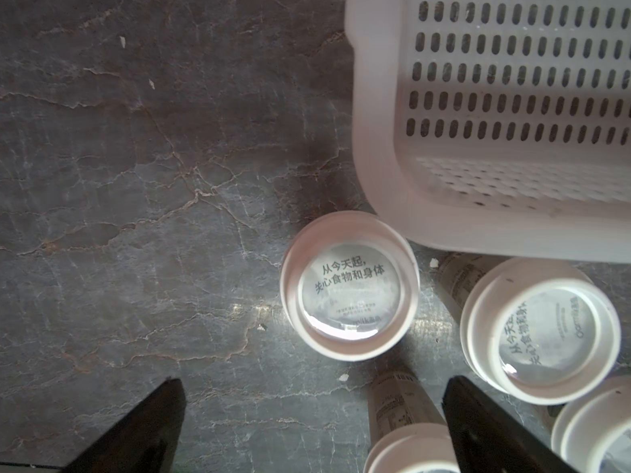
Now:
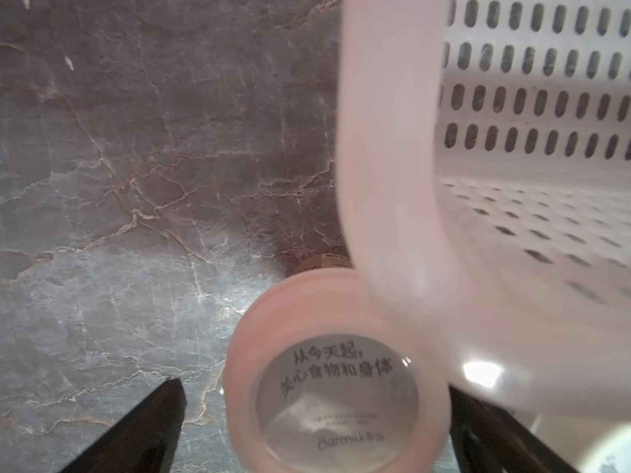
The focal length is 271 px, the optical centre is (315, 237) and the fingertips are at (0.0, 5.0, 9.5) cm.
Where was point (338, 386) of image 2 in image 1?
[350, 287]
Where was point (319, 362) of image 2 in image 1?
[338, 272]
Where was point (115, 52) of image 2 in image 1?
[185, 76]
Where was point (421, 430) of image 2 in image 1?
[402, 307]
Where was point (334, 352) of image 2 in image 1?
[348, 264]
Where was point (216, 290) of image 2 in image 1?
[256, 248]
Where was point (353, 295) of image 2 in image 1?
[358, 223]
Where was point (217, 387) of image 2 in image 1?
[256, 324]
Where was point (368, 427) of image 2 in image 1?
[370, 313]
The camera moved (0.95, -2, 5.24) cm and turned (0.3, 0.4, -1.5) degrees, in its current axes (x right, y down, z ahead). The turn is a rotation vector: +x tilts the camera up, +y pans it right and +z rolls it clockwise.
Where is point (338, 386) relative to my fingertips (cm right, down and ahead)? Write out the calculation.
Match in image 1: (350, 287)
Lens distortion: small
Corrected for the turn = (350, 287) rotated by (-0.3, -0.4, 1.5) degrees = (347, 289)
Disparity in y = 289 - 386 = -97 px
Pixels from centre = 289 - 237 = 52 px
Depth = (focal length · move down - pixels from centre · move ahead) / disparity = (271 · (-2) - 52 · 5.24) / (-97) = (-542 - 272.48) / (-97) = -814.48 / (-97) = 8.4 cm
Right of the camera ≈ 0.7 cm
Down from the camera ≈ 4.3 cm
From the fingertips = (right, down, depth) - fingertips = (0.7, 4.3, 8.4) - (0.0, 5.0, 9.5) = (0.7, -0.7, -1.1) cm
Would the fingertips close on that exact spot? maybe
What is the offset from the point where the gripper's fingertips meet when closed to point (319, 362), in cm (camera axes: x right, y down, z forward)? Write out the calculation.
Match in image 1: (338, 272)
Lens distortion: small
Corrected for the turn = (338, 272) rotated by (-0.3, -0.4, 1.5) degrees = (335, 274)
Disparity in y = 274 - 362 = -88 px
Pixels from centre = 274 - 237 = 37 px
Depth = (focal length · move down - pixels from centre · move ahead) / disparity = (271 · (-2) - 37 · 5.24) / (-88) = (-542 - 193.88) / (-88) = -735.88 / (-88) = 8.4 cm
Right of the camera ≈ 0.1 cm
Down from the camera ≈ 3.6 cm
From the fingertips = (right, down, depth) - fingertips = (0.1, 3.6, 8.4) - (0.0, 5.0, 9.5) = (0.1, -1.4, -1.1) cm
Would the fingertips close on that exact spot? no
